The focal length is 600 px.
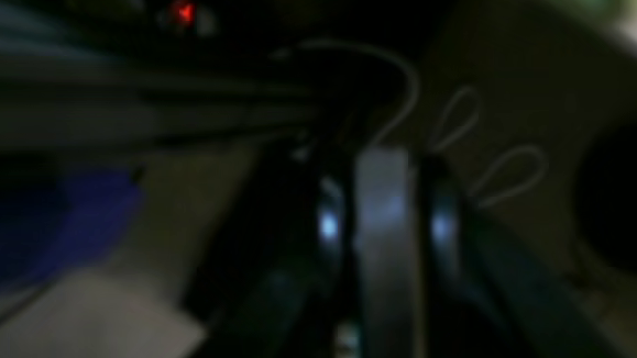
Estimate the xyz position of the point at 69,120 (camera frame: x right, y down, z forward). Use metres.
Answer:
(-0.089, -0.020, 0.241)

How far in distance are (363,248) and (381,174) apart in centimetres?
1.4

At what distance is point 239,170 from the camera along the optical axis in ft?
3.00

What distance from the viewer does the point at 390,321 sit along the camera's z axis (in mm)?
94

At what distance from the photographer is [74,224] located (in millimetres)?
264

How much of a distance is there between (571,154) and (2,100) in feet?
2.45

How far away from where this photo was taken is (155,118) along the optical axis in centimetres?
29.7

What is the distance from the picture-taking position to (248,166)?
2.982 feet

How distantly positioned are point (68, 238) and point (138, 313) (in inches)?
30.82

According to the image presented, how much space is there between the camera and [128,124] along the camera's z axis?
27.8 cm

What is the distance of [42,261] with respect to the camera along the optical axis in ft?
0.84

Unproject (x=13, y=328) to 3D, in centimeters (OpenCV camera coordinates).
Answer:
(-49.6, 25.2, 105.9)

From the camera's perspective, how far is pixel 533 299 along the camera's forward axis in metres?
0.07

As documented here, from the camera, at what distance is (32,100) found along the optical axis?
0.713 ft

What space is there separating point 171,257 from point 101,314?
163 mm

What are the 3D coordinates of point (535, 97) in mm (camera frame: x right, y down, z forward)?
(296, -112, 803)

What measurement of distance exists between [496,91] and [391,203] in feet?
2.50
